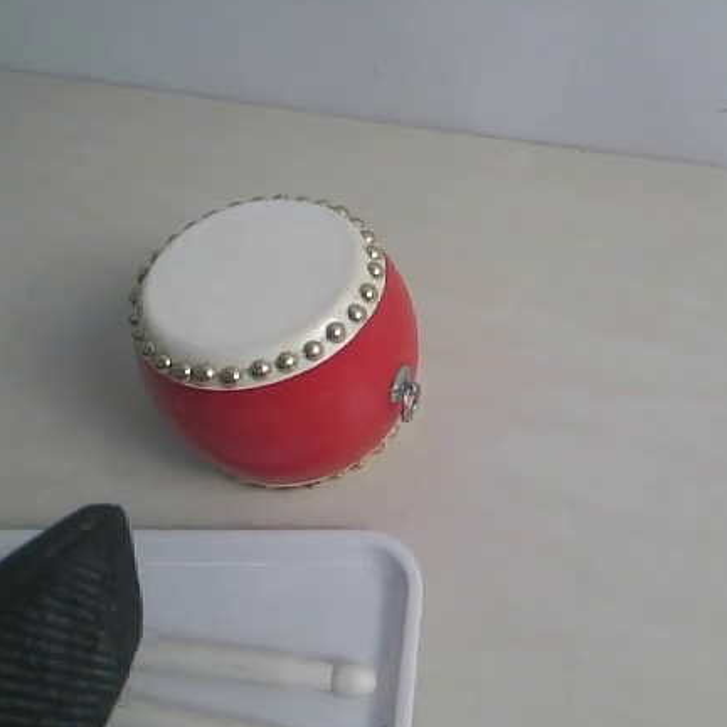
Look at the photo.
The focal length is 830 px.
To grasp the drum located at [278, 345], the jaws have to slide left.
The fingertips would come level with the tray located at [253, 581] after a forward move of 23cm.
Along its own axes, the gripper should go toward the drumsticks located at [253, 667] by 9cm left and 20cm down.
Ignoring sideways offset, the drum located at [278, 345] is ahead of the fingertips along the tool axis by 24cm.
